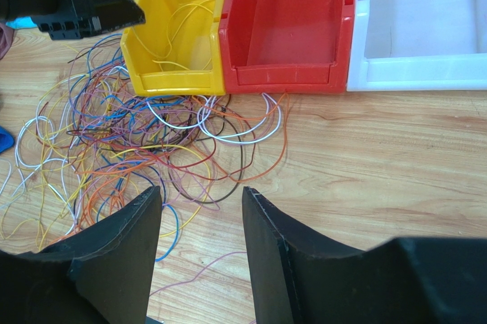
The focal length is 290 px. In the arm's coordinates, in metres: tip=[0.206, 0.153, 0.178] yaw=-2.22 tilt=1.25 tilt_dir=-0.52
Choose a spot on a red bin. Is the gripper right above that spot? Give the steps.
Red bin: pixel (284, 36)
Spot straight below the gripper: (262, 228)
Gap right in the image ≈ 0.045 m
Gap up in the image ≈ 0.225 m
Image right, in the arm's axes = (cos(yaw), sin(yaw)) = (cos(-2.22), sin(-2.22)) = (-0.605, -0.797)
Image up, in the arm's axes = (-sin(yaw), cos(yaw)) = (0.797, -0.605)
Move = gap right * image right + gap up * image up = 0.045 * (-0.605, -0.797) + 0.225 * (0.797, -0.605) = (0.152, -0.172) m
Target = tip + move = (0.206, 0.153) + (0.152, -0.172) = (0.358, -0.019) m
Distance to move = sqrt(0.152^2 + (-0.172)^2) = 0.230 m
Lined up (within 0.02 m)? 0.230 >= 0.02, so no
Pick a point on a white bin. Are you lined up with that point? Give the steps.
White bin: pixel (422, 45)
Spot straight below the gripper: (262, 228)
Gap right in the image ≈ 0.175 m
Gap up in the image ≈ 0.172 m
Image right, in the arm's axes = (cos(yaw), sin(yaw)) = (cos(-2.22), sin(-2.22)) = (-0.605, -0.797)
Image up, in the arm's axes = (-sin(yaw), cos(yaw)) = (0.797, -0.605)
Move = gap right * image right + gap up * image up = 0.175 * (-0.605, -0.797) + 0.172 * (0.797, -0.605) = (0.031, -0.244) m
Target = tip + move = (0.206, 0.153) + (0.031, -0.244) = (0.237, -0.091) m
Distance to move = sqrt(0.031^2 + (-0.244)^2) = 0.246 m
Lined up (within 0.02 m)? 0.246 >= 0.02, so no
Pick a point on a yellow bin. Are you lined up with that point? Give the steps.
Yellow bin: pixel (170, 46)
Spot straight below the gripper: (262, 228)
Gap right in the image ≈ -0.108 m
Gap up in the image ≈ 0.257 m
Image right, in the arm's axes = (cos(yaw), sin(yaw)) = (cos(-2.22), sin(-2.22)) = (-0.605, -0.797)
Image up, in the arm's axes = (-sin(yaw), cos(yaw)) = (0.797, -0.605)
Move = gap right * image right + gap up * image up = -0.108 * (-0.605, -0.797) + 0.257 * (0.797, -0.605) = (0.270, -0.069) m
Target = tip + move = (0.206, 0.153) + (0.270, -0.069) = (0.476, 0.084) m
Distance to move = sqrt(0.270^2 + (-0.069)^2) = 0.279 m
Lined up (within 0.02 m)? 0.279 >= 0.02, so no
